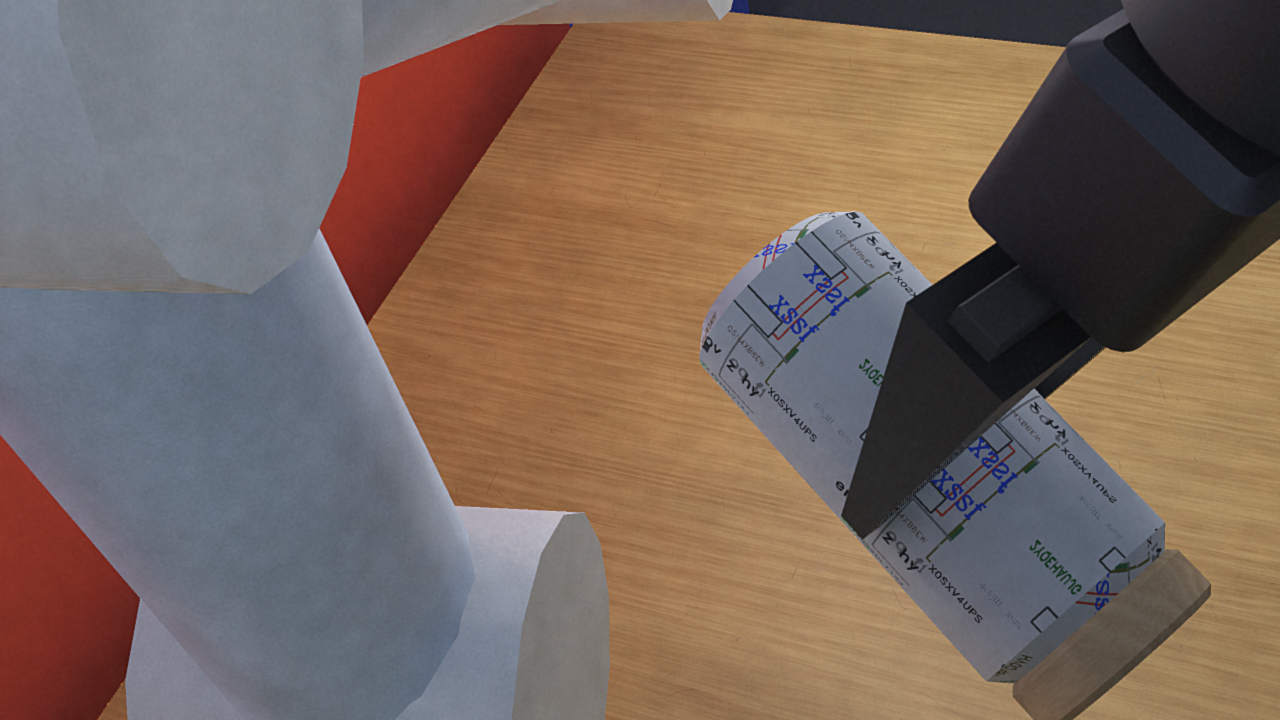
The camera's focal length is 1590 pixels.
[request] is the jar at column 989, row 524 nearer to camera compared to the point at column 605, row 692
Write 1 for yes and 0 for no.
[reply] 1
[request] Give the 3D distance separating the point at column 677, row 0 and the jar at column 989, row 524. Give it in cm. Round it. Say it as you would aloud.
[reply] twenty-six centimetres
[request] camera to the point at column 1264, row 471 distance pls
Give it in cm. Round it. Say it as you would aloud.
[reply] seventy centimetres
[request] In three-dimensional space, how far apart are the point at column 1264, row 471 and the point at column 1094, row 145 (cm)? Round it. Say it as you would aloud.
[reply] forty-seven centimetres
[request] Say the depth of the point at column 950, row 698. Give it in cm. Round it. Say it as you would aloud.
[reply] sixty-five centimetres
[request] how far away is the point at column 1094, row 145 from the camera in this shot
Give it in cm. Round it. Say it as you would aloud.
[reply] twenty-eight centimetres
